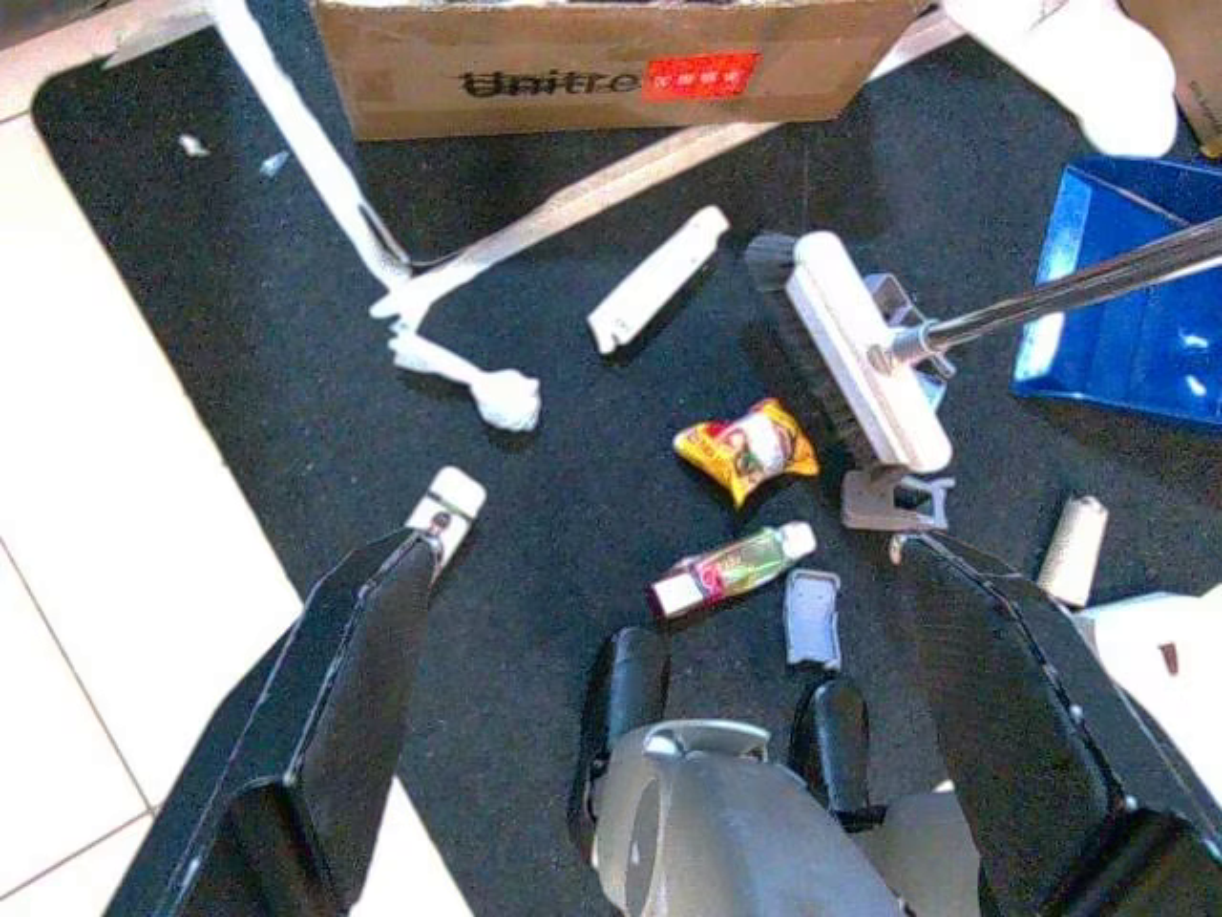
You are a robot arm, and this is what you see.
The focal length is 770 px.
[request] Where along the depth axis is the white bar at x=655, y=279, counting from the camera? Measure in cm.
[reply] approx. 69.5 cm
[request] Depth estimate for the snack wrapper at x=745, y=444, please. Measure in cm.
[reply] approx. 67.8 cm
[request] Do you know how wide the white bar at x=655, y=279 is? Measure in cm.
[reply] approx. 4.4 cm
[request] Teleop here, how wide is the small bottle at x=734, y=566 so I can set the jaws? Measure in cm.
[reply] approx. 4.6 cm
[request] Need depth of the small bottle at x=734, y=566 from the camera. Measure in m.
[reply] approx. 0.688 m
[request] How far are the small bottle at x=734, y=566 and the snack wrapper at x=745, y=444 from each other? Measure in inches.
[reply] approx. 4.3 in
